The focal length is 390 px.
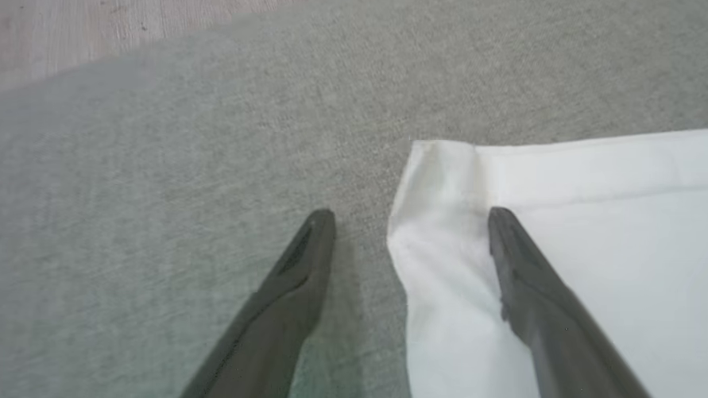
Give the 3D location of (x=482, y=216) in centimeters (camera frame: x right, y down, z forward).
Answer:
(3.4, 0.5, 9.9)

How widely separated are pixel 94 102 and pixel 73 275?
64 millimetres

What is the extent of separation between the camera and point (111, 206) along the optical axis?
0.415ft

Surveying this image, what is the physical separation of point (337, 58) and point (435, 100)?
0.04m

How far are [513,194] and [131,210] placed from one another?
0.11 m

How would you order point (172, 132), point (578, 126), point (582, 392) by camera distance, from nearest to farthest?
point (582, 392) → point (578, 126) → point (172, 132)

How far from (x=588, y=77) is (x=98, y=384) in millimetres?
167

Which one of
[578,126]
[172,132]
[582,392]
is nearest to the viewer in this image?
[582,392]

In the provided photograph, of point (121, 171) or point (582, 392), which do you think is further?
point (121, 171)

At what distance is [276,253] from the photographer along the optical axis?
0.11 meters

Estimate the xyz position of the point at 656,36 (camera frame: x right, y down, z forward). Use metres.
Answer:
(0.107, -0.058, 0.121)

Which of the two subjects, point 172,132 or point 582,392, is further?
point 172,132

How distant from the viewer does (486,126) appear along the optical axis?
117mm

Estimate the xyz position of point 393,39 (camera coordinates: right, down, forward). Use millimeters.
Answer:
(14, -58, 138)

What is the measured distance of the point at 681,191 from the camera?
9.2 centimetres

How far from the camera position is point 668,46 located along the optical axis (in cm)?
11.8

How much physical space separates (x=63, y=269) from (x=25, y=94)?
0.08 metres

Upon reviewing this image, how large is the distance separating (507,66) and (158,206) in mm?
119

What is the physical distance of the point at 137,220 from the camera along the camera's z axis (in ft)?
0.40

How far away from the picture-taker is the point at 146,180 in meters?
0.13

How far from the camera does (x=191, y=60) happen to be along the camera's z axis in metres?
0.15

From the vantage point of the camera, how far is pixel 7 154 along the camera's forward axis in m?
0.14

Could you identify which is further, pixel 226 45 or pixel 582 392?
pixel 226 45
